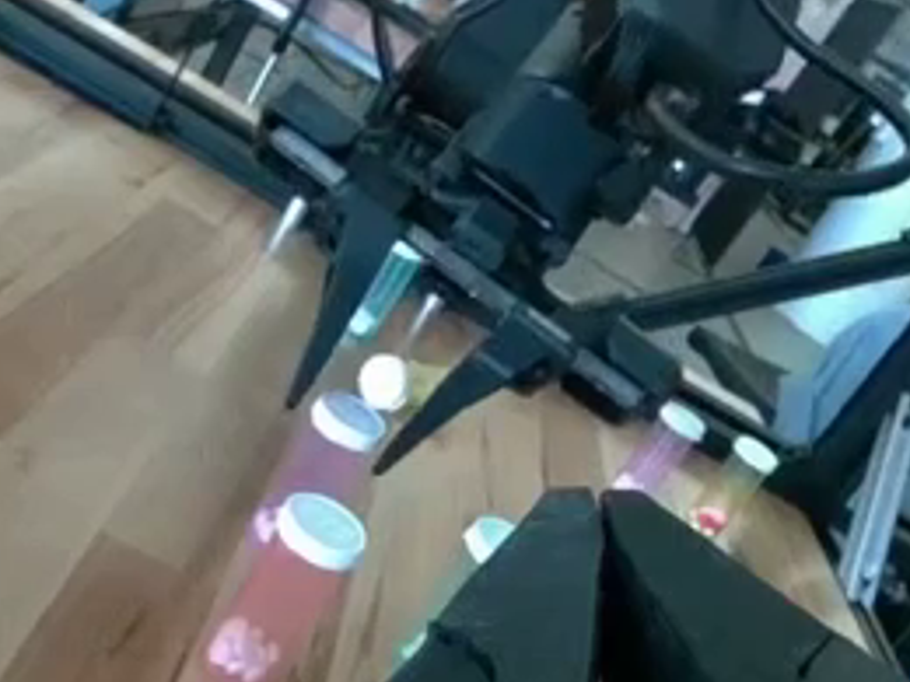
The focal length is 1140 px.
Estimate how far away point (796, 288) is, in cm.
75.3
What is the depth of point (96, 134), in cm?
66.3
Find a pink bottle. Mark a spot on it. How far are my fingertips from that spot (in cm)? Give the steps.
Where the fingertips would meet: pixel (616, 547), depth ≈ 11.0 cm
Pink bottle: pixel (306, 547), depth ≈ 32.5 cm
Forward = object depth - fingertip depth = 32.5 - 11.0 = 21.5 cm
Right of the fingertips ≈ -6.9 cm
Down from the fingertips ≈ 3.8 cm
Total distance = √(forward² + right² + down²) = √(21.5² + (-6.9)² + 3.8²) = 22.9 cm
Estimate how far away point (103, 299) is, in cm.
50.4
